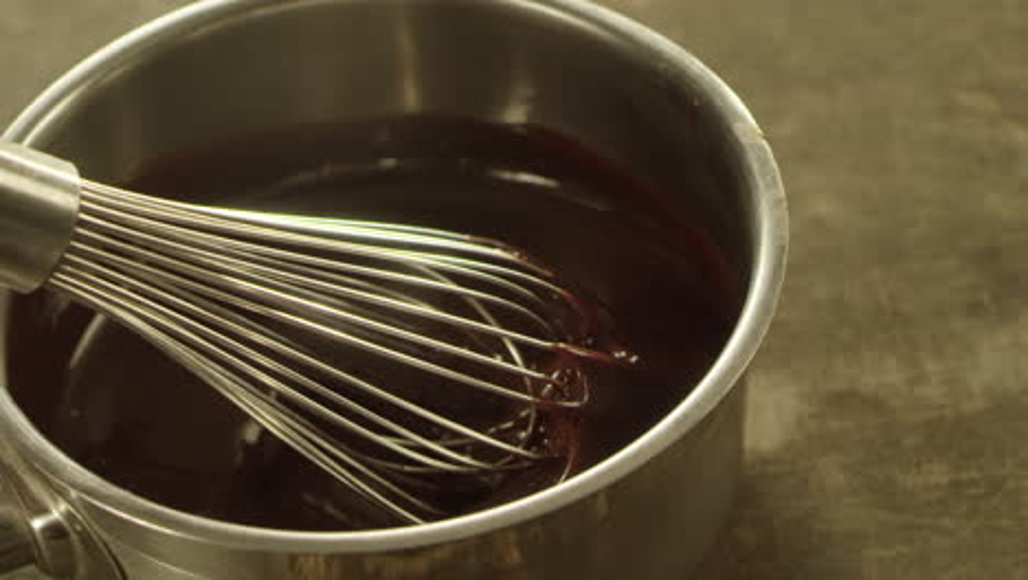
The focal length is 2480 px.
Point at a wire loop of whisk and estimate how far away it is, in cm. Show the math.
Pixel: (345, 335)
Endpoints: (69, 247), (578, 405)
Size in pixels = √((578 − 69)² + (405 − 247)²) = 533 px
True size ≈ 11.0 cm
Depth = focal length × true size / size in pixels = 2480 × 11.0 / 533 = 51.2 cm
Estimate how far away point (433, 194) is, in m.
0.585
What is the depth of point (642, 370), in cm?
52.9
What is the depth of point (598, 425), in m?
0.515
